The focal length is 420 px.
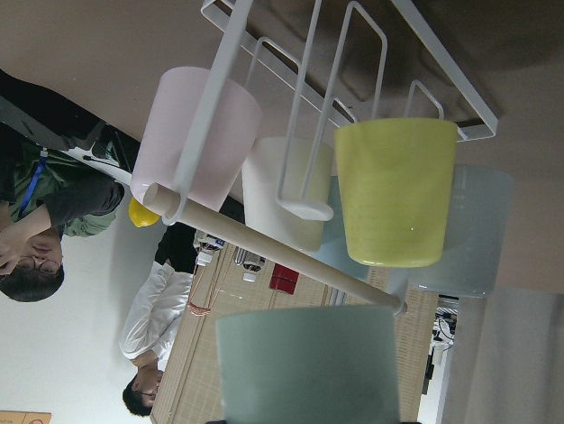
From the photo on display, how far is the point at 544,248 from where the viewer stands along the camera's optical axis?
0.606m

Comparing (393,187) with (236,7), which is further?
(236,7)

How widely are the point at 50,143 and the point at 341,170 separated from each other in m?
0.578

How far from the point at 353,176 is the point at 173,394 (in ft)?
6.616

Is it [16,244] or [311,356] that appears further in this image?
[16,244]

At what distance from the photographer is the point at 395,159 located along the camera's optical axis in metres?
0.234

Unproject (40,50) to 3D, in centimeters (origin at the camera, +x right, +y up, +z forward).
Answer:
(-26.2, 17.6, 45.5)

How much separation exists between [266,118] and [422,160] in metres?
0.263

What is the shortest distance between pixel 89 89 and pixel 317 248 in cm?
37.7

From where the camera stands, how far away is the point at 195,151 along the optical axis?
22.4cm

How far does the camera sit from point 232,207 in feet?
2.664

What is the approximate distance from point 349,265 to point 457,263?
9.1 cm

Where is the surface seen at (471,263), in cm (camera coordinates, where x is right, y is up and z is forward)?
(12.3, -3.4, 27.1)

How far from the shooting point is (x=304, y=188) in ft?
0.832

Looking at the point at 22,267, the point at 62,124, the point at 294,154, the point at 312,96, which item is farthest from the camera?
the point at 22,267

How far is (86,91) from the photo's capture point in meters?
0.525

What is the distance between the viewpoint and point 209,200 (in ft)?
0.857

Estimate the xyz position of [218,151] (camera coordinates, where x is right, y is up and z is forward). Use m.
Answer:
(-0.039, 0.038, 0.259)

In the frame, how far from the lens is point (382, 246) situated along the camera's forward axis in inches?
9.45

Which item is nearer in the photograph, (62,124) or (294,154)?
(294,154)

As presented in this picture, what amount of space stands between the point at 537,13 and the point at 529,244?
446 mm

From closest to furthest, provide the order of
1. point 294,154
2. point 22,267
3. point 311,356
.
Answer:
point 311,356 < point 294,154 < point 22,267

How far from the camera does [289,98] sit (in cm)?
41.3
